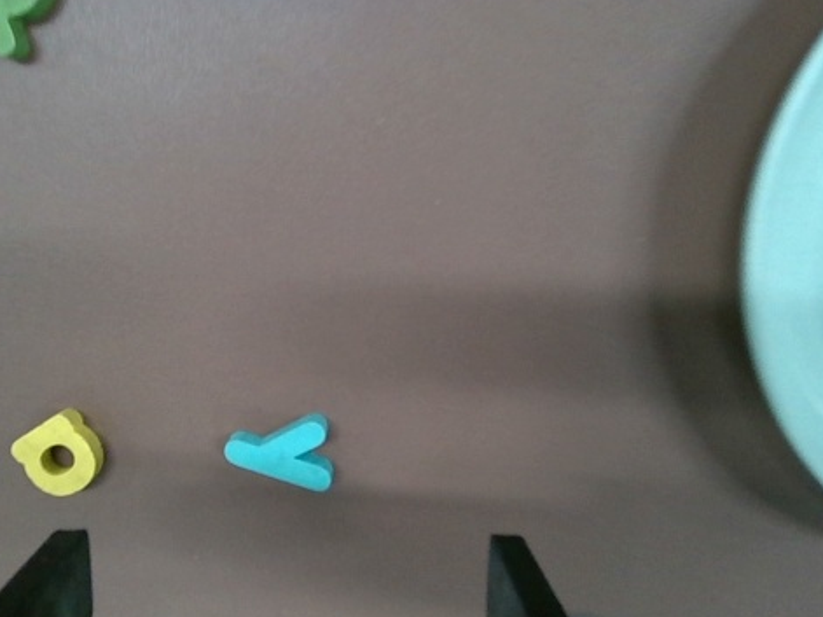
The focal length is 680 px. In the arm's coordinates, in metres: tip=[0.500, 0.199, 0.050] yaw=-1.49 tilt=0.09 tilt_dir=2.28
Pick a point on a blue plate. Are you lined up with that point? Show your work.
Blue plate: at (818, 236)
Spot straight below the gripper: (315, 467)
Error right in the picture ≈ 0.144 m
Error up in the picture ≈ 0.072 m
Picture right, in the arm's axes = (cos(yaw), sin(yaw)) = (cos(-1.49), sin(-1.49)) = (0.081, -0.997)
Picture up, in the arm's axes = (-sin(yaw), cos(yaw)) = (0.997, 0.081)
Move = error right × picture right + error up × picture up = 0.144 × (0.081, -0.997) + 0.072 × (0.997, 0.081) = (0.083, -0.138) m
New position = tip + move = (0.500, 0.199) + (0.083, -0.138) = (0.583, 0.061) m
Distance to move = √(0.083² + (-0.138)²) = 0.161 m
Lined up (within 0.02 m)? 0.161 ≥ 0.02, so no
